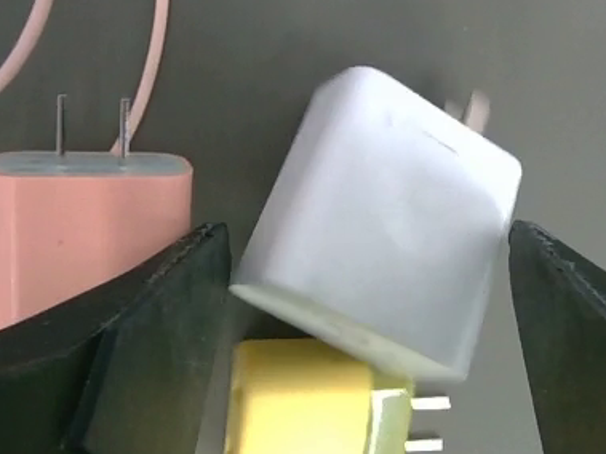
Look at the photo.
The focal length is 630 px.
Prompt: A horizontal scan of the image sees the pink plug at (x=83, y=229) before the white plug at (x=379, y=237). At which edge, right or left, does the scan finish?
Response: Right

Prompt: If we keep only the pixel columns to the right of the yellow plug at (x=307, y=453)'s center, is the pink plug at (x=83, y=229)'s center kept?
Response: No

